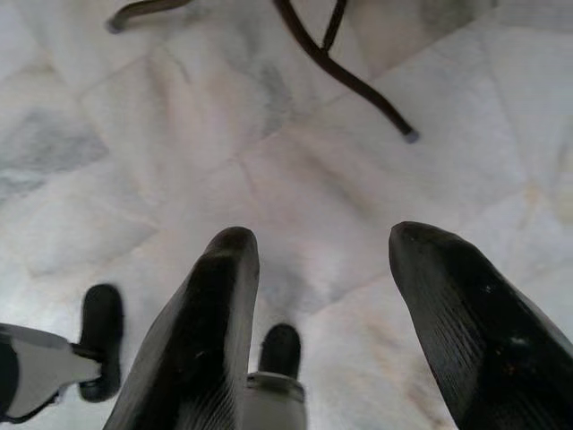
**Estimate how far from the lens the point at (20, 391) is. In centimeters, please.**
Depth: 38.1 centimeters.

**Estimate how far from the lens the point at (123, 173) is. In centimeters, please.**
Depth: 67.9 centimeters.

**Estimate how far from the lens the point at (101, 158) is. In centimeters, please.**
Depth: 68.5 centimeters.

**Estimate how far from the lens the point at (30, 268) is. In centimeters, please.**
Depth: 66.0 centimeters.

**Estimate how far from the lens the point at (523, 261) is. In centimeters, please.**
Depth: 65.0 centimeters.

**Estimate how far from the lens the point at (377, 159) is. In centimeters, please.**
Depth: 67.7 centimeters.

